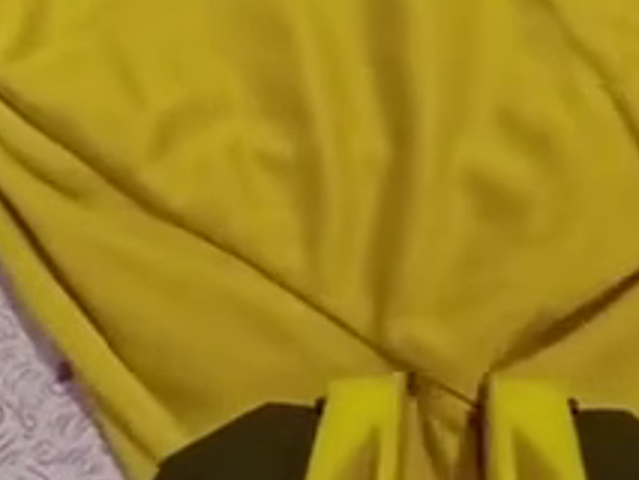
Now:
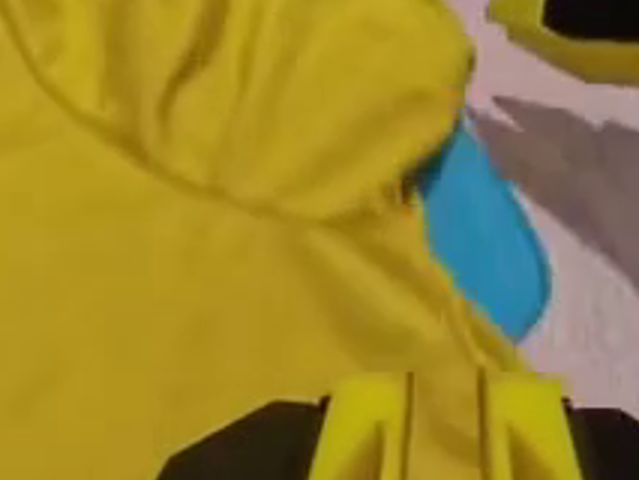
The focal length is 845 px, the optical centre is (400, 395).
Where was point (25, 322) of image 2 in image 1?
out of view
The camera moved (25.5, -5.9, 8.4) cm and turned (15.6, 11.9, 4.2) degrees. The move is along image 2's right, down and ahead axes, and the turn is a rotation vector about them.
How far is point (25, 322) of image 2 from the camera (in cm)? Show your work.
Match in image 1: out of view, so can't triangulate
Depth ≈ 19.7 cm
